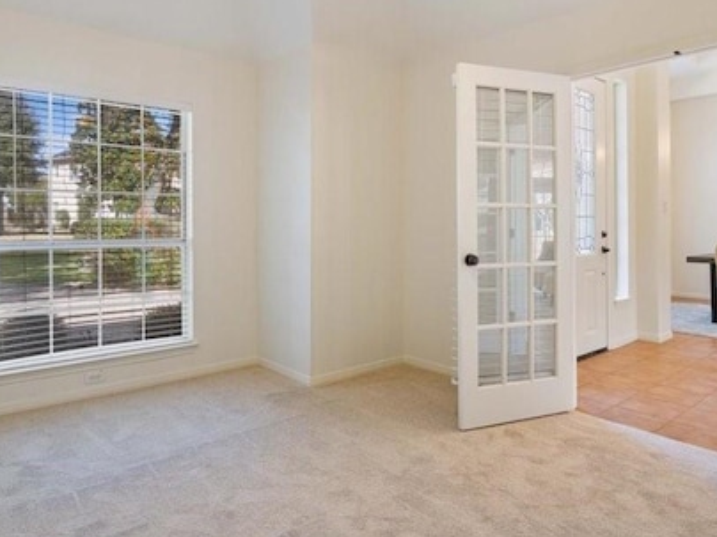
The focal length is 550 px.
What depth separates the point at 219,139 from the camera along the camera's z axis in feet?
14.8

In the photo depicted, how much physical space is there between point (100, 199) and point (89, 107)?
652mm

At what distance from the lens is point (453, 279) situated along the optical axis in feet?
14.2

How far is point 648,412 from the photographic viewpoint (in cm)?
347

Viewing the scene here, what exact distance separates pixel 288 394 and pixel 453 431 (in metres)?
1.29

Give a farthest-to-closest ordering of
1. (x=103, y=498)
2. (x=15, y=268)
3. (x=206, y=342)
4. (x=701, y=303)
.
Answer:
(x=701, y=303)
(x=206, y=342)
(x=15, y=268)
(x=103, y=498)

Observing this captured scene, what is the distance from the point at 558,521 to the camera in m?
2.28

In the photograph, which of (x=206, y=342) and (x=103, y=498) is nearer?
(x=103, y=498)

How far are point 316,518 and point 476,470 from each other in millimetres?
838

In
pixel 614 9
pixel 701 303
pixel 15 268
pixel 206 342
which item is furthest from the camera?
pixel 701 303

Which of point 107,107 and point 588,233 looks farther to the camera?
point 588,233

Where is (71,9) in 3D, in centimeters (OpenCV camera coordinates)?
(-193, -176, 375)

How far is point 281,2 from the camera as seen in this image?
405cm

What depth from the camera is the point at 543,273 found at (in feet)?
11.3

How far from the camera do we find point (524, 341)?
3.43 meters

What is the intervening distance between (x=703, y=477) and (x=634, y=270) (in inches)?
121

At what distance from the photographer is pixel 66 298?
3.99 m

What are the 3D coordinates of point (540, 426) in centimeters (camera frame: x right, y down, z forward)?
(109, 94, 331)

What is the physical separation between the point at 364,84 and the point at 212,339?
2406 millimetres

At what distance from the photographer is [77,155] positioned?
155 inches

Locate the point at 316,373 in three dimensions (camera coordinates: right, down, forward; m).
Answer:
(-0.30, 0.77, 4.26)

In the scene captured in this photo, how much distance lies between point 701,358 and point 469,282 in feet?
9.12

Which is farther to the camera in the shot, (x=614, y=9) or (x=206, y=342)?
(x=206, y=342)
